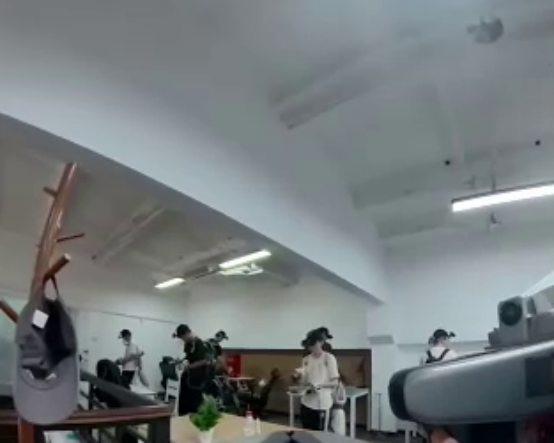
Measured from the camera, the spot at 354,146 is 2.9 meters away.
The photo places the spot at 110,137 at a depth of 1.3 meters.
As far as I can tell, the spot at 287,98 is 2.5 meters from the camera.
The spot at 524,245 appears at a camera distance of 2.9 meters.
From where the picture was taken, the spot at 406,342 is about 3.4 meters away.
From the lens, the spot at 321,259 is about 2.5 meters away.
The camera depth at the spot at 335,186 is 3.2 meters.
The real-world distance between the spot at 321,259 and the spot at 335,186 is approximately 1.1 meters.
